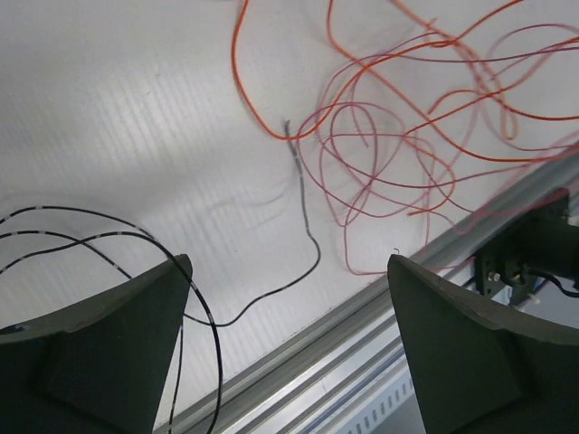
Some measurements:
(1) How far does the spot at (562, 306) lie from the point of view of this shot?
(A) 0.943 meters
(B) 0.329 meters
(C) 1.596 meters
(D) 0.557 meters
Solution: D
(2) How far does the spot at (200, 263) lie from the point of view of this shot?
(A) 0.397 meters
(B) 0.143 meters
(C) 0.238 meters
(D) 0.659 meters
Solution: C
(3) How far does the spot at (273, 287) lie from the point of view of this shot?
(A) 0.139 meters
(B) 0.071 meters
(C) 0.273 meters
Solution: C
(4) How far does the spot at (270, 77) lie from the point of view of this shot?
(A) 0.235 meters
(B) 0.357 meters
(C) 0.154 meters
(D) 0.545 meters
Solution: A
